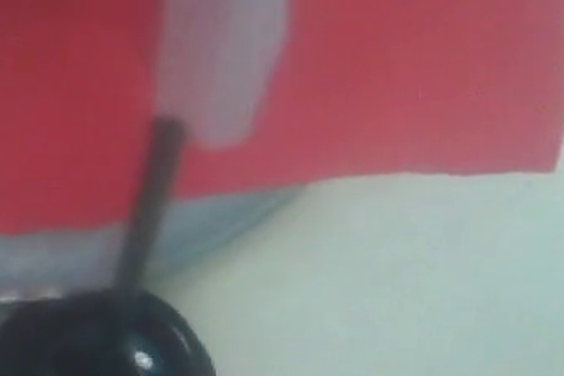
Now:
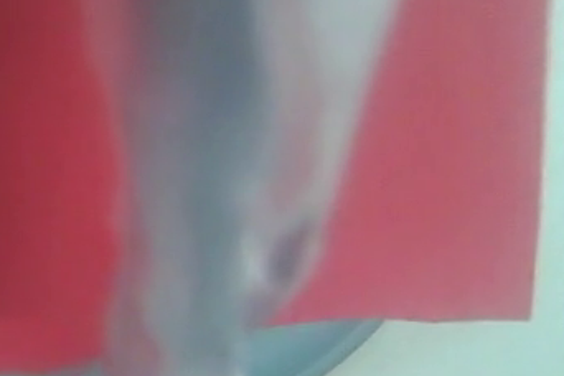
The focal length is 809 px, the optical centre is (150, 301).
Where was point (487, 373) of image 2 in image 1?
[417, 217]
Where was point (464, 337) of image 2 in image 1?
[395, 187]
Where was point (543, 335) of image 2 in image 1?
[467, 182]
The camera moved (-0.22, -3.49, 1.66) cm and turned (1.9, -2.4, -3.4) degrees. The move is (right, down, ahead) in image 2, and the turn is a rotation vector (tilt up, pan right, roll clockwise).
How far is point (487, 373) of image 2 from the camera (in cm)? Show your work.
In image 1: (417, 217)
Lens distortion: small
Without the rotation = (417, 217) rotated by (-1.9, 2.4, 3.4) degrees = (458, 260)
Disparity in y = 260 − 373 = -113 px
Pixels from centre = 260 − 301 = -41 px
Depth = (focal length × move down − pixels from centre × move ahead) ÷ disparity = (809 × (-3.49) − (-41) × 1.66) ÷ (-113) = (-2823.41 − (-68.06)) ÷ (-113) = -2755.35 ÷ (-113) = 24.4 cm
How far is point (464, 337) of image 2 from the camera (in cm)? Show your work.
In image 1: (395, 187)
Lens distortion: small
Without the rotation = (395, 187) rotated by (-1.9, 2.4, 3.4) degrees = (437, 229)
Disparity in y = 229 − 337 = -108 px
Pixels from centre = 229 − 301 = -72 px
Depth = (focal length × move down − pixels from centre × move ahead) ÷ disparity = (809 × (-3.49) − (-72) × 1.66) ÷ (-108) = (-2823.41 − (-119.52)) ÷ (-108) = -2703.89 ÷ (-108) = 25.0 cm
